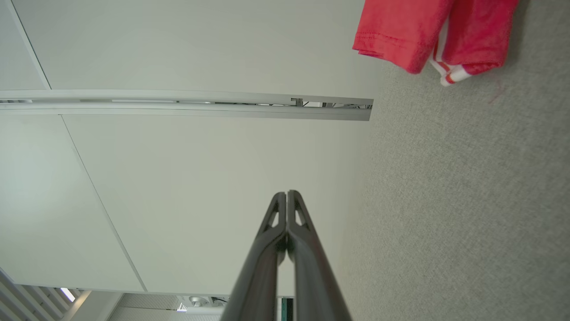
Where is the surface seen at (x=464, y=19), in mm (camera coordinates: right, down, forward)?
(118, -104, 137)

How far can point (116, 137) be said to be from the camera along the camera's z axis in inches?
27.95

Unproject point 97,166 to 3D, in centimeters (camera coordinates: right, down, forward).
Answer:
(-66.4, -4.3, 76.0)

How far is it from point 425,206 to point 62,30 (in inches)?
36.85

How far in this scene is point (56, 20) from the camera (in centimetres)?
55.0

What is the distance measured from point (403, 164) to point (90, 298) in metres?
3.117

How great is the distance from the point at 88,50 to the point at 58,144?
0.348m

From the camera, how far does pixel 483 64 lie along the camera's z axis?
0.136 metres

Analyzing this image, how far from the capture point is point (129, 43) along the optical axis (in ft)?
1.936

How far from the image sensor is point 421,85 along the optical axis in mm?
229

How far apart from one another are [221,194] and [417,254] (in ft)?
2.347

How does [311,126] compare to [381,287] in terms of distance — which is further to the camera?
[311,126]

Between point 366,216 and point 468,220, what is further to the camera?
point 366,216

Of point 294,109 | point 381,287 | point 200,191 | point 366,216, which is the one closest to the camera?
point 381,287

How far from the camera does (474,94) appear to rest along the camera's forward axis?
16.2 centimetres

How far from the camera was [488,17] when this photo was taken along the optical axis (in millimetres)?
130

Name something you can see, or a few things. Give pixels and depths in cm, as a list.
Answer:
- garment (427,30): 14.1 cm

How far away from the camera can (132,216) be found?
87.5 cm
